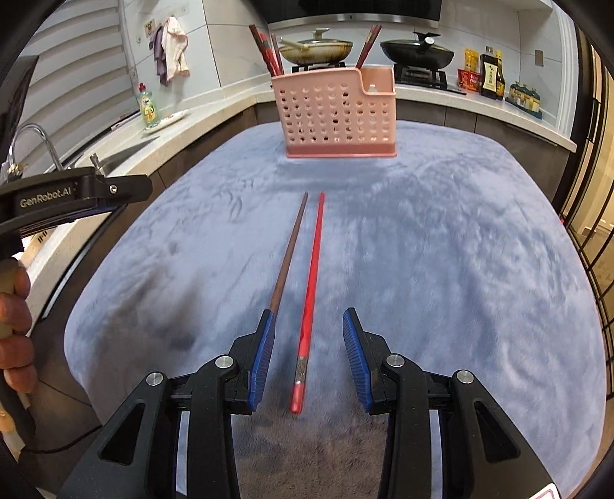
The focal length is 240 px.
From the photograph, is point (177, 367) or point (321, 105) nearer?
point (177, 367)

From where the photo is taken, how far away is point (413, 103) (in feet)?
1.98

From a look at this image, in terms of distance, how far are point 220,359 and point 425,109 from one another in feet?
2.80

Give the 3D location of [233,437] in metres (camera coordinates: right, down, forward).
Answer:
(-0.050, 0.119, 0.119)

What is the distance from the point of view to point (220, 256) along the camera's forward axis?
0.781ft

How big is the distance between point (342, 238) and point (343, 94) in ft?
0.72

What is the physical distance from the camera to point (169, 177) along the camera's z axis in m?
0.47

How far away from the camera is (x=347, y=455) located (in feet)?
0.35

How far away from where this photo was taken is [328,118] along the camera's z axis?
0.31m

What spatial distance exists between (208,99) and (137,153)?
1.626ft

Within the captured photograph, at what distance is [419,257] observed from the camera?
0.20 metres

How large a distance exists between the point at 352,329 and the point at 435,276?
119 millimetres

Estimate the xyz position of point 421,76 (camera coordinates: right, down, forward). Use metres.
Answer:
(0.471, -0.757, 0.691)

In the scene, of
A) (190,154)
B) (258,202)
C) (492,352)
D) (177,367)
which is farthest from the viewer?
(190,154)

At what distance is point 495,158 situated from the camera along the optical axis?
321 millimetres

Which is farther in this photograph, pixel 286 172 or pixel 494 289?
pixel 286 172

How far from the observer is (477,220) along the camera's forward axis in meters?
0.22
